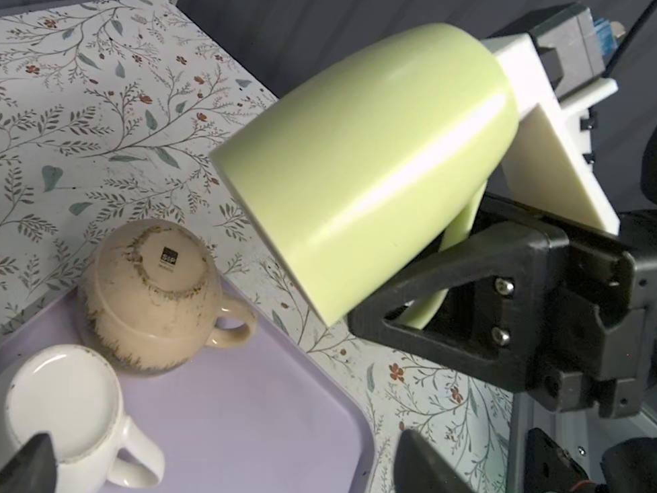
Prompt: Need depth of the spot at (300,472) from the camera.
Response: 37.2 cm

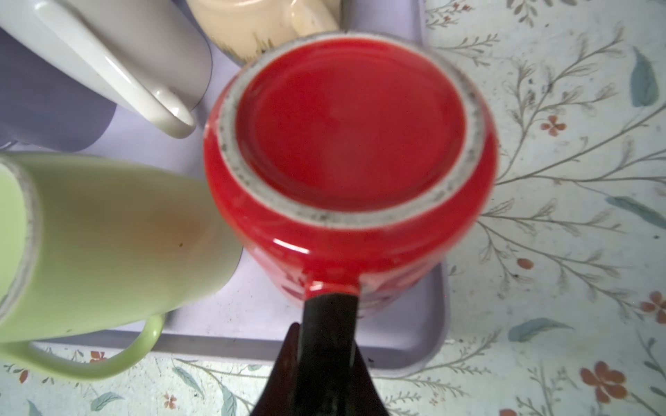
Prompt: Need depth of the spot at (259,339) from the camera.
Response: 15.8 cm

